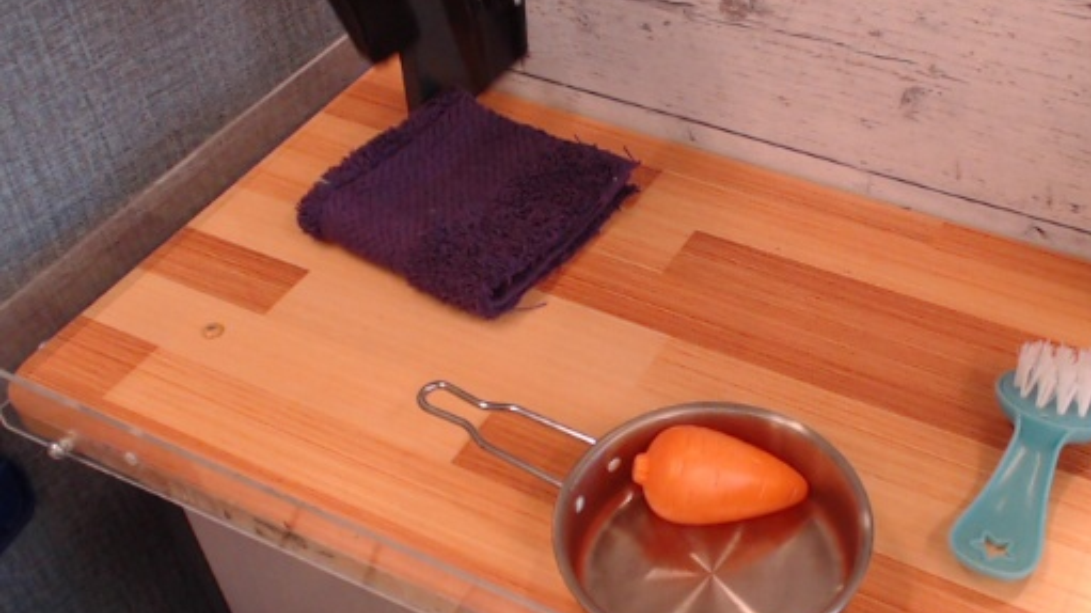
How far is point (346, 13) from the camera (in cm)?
49.1
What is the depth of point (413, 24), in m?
0.515
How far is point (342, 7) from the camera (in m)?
0.489
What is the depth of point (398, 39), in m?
0.511
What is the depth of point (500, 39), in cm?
47.5
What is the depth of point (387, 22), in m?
0.504
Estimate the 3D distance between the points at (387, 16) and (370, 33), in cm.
1.1
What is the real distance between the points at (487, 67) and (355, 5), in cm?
6.3
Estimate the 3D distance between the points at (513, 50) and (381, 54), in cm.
5.9
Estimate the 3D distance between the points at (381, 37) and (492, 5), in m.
0.071
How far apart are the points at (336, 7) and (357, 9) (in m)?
0.009
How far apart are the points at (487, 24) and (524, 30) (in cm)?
2.5
